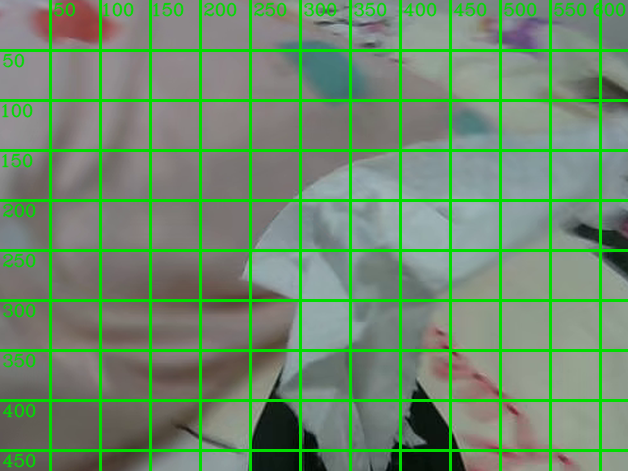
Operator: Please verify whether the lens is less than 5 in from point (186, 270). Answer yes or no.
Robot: no
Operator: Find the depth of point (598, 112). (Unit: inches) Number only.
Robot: 22.2
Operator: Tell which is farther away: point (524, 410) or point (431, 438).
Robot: point (524, 410)
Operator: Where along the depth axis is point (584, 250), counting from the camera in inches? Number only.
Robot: 14.0
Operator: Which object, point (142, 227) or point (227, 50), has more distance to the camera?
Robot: point (227, 50)
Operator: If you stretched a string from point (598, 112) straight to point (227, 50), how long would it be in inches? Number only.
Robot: 18.0
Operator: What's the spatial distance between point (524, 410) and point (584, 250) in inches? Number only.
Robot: 6.1
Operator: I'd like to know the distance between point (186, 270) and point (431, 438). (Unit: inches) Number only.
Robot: 6.5
